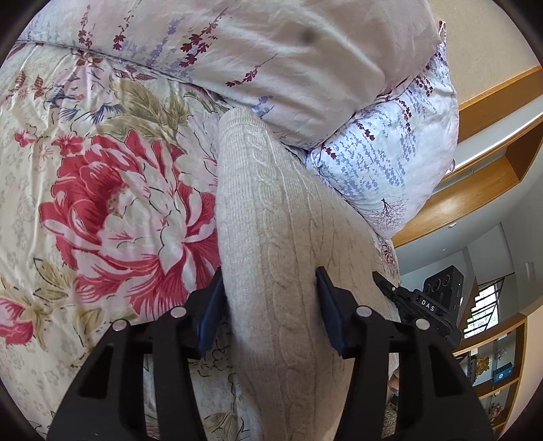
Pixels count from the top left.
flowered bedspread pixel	x=102, y=204
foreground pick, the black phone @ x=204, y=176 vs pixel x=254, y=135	not in the image
